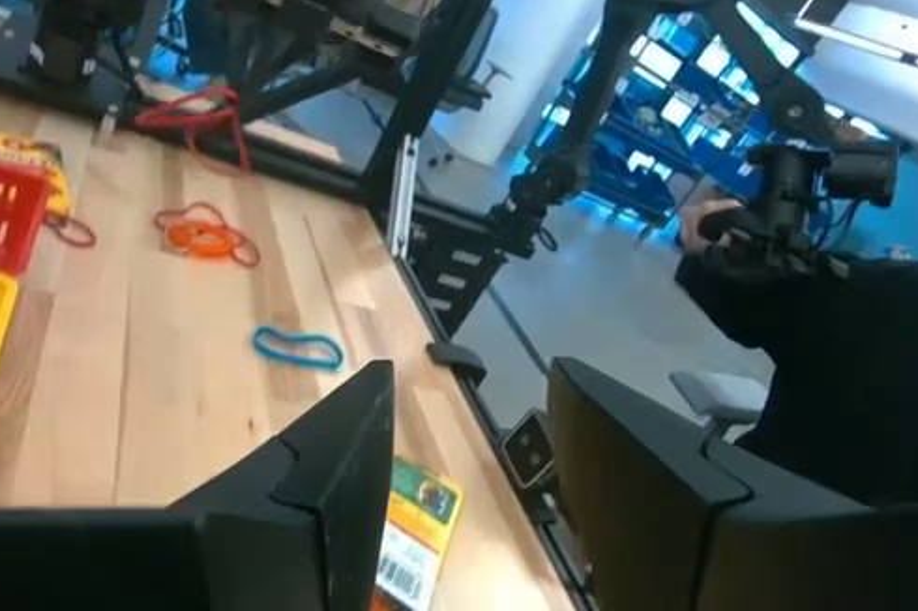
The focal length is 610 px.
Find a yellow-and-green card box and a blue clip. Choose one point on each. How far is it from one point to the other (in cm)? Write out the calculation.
Yellow-and-green card box: pixel (426, 495), depth ≈ 38.9 cm
Blue clip: pixel (266, 332), depth ≈ 46.5 cm
Gap in the image plane ≈ 15.6 cm
Depth gap = 46.5 - 38.9 = 7.6 cm
Total distance = √(gap in the image plane² + depth gap²) = √(15.6² + 7.6²) = 17.4 cm
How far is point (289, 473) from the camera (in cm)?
6.5
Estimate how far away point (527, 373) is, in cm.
247.2
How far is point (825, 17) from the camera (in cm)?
479.7
